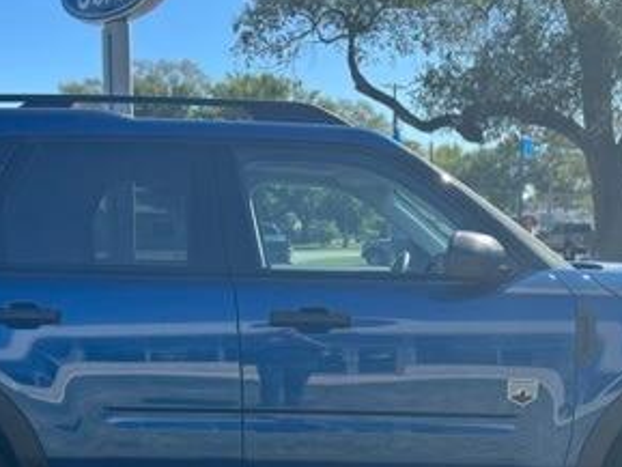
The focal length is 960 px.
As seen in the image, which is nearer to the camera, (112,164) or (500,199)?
(112,164)

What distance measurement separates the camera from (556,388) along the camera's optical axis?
146 inches

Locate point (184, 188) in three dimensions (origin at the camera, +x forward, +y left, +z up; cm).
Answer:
(391, 51, 18)

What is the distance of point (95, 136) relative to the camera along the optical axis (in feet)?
12.9

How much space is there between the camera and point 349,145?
3.97m

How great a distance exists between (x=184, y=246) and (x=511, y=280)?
1.29m

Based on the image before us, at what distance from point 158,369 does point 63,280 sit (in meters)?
0.51

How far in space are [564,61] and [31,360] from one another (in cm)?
1420

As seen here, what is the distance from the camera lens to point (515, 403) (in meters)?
3.70

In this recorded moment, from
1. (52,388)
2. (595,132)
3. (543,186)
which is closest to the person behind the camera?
(52,388)

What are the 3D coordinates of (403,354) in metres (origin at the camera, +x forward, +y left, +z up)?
(3.67, -0.35, -0.46)

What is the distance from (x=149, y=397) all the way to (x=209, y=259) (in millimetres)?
588

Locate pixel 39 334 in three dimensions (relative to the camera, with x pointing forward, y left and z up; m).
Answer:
(3.65, 1.04, -0.39)

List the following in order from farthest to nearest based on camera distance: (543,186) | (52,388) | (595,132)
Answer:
1. (543,186)
2. (595,132)
3. (52,388)

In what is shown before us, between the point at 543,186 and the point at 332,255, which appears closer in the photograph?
the point at 332,255

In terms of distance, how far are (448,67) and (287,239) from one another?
14.8 metres

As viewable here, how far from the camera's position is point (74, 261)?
3.78m

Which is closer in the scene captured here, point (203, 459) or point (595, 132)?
point (203, 459)

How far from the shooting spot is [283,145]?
400 cm

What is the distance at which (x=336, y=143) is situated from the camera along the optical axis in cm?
398

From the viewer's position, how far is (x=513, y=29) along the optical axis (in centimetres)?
1748

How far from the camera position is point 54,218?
12.6ft

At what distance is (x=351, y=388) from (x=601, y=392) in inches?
38.3
